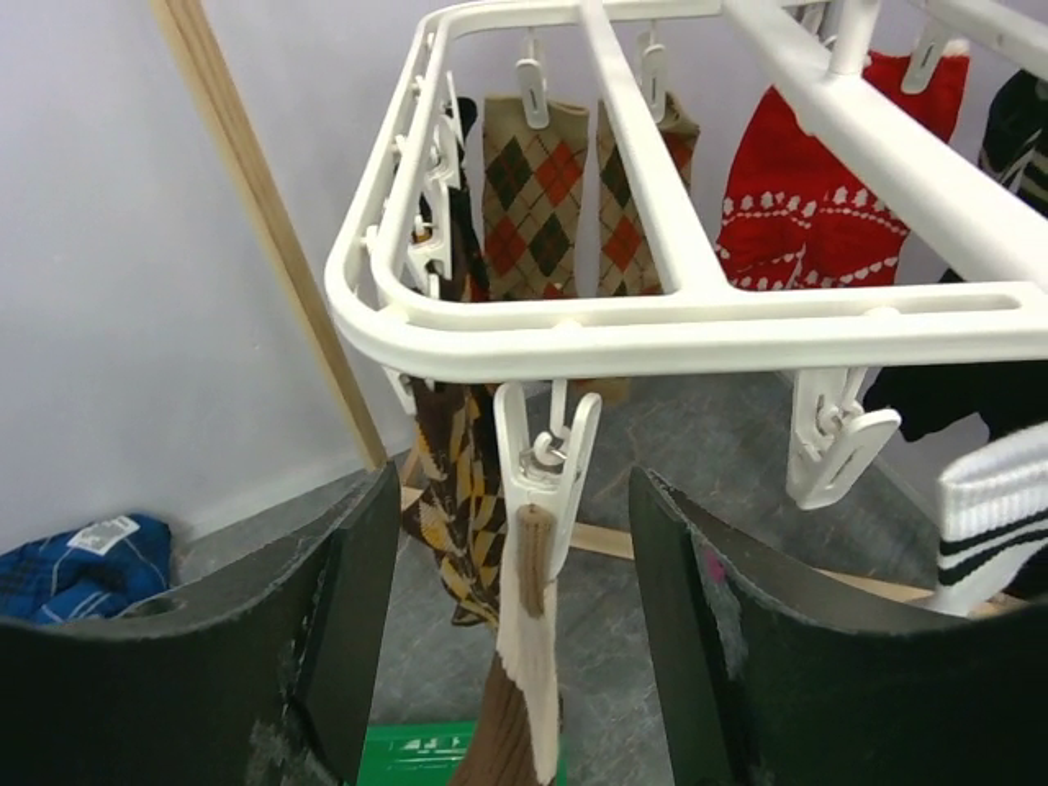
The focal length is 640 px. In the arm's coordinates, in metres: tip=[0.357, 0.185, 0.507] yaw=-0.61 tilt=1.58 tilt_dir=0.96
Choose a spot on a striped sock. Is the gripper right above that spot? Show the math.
Striped sock: pixel (991, 490)
Spot straight below the gripper: below the picture
Offset right in the picture ≈ 0.143 m
Offset up in the picture ≈ 0.023 m
Picture right, in the arm's axes = (cos(yaw), sin(yaw)) = (cos(-0.61), sin(-0.61)) = (0.820, -0.573)
Picture up, in the arm's axes = (-sin(yaw), cos(yaw)) = (0.573, 0.820)
Move = offset right × picture right + offset up × picture up = 0.143 × (0.820, -0.573) + 0.023 × (0.573, 0.820) = (0.130, -0.063) m
New position = tip + move = (0.357, 0.185) + (0.130, -0.063) = (0.487, 0.122) m
Length of the move = √(0.130² + (-0.063)²) = 0.144 m
Lined up (within 0.02 m)? 0.144 ≥ 0.02, so no
